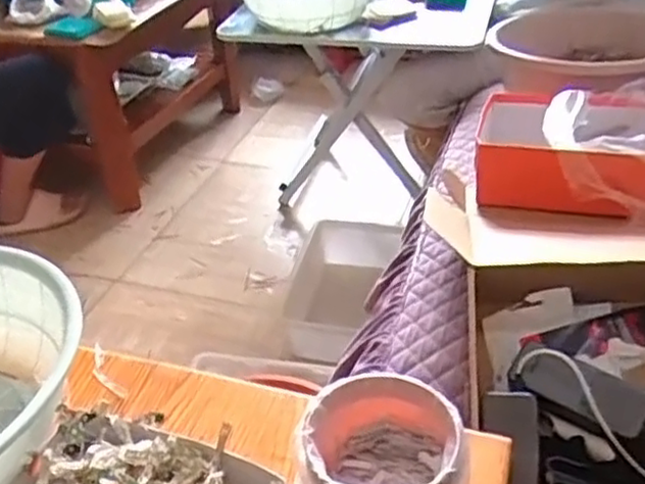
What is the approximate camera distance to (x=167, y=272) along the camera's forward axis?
5.634ft

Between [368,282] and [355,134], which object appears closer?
[368,282]

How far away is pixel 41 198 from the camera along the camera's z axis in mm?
1935

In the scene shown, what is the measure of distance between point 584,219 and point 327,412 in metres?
0.627

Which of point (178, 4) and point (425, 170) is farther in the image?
point (178, 4)

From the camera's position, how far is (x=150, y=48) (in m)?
2.212

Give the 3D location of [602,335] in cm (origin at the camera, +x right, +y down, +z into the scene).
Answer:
(31.1, 10.4, 80.1)

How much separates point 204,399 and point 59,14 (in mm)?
1431

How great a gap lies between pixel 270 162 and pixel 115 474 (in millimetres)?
1584

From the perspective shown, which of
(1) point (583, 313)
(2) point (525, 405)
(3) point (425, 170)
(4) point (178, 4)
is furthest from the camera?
(4) point (178, 4)

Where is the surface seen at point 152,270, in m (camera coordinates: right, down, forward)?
(-0.420, 0.069, 1.716)

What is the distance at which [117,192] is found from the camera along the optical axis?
6.316ft

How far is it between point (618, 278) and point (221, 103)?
6.055 ft

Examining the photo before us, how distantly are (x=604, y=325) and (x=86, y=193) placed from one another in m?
1.490

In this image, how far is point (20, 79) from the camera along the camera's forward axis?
1.698 meters

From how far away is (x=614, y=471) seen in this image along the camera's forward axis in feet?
2.271

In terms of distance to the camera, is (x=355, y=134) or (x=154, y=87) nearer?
(x=355, y=134)

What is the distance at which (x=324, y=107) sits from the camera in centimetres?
247.2

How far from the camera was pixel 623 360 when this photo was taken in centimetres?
77.9

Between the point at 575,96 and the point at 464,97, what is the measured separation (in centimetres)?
56.8

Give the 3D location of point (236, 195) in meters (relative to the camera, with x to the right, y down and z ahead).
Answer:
(-0.251, -0.135, 2.023)

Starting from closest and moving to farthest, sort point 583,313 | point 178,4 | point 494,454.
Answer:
point 494,454 → point 583,313 → point 178,4

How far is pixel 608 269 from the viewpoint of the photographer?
0.768m
